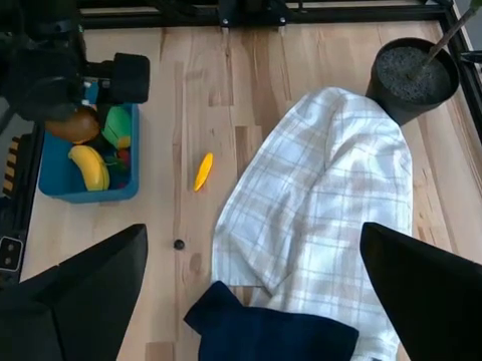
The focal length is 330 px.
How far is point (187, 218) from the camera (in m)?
0.491
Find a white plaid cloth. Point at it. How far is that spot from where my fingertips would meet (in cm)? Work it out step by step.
Where the fingertips would meet: pixel (258, 236), depth ≈ 10.9 cm
White plaid cloth: pixel (326, 179), depth ≈ 48.9 cm
Forward = object depth − fingertip depth = 48.9 − 10.9 = 38.0 cm
Right of the fingertips ≈ 14.0 cm
Down from the fingertips ≈ -2.0 cm
Straight-line distance = √(forward² + right² + down²) = √(38.0² + 14.0² + (-2.0)²) = 40.5 cm
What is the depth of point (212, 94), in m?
0.568
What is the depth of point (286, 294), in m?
0.428
